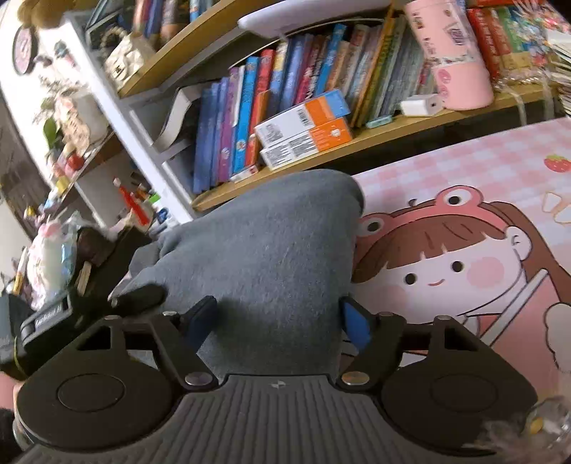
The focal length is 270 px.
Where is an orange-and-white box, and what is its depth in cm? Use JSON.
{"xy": [332, 134], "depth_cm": 36.9}
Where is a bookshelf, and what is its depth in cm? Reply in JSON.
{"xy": [403, 126], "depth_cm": 31.7}
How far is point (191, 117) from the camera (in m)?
0.460
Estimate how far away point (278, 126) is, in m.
0.384
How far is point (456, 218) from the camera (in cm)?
19.0
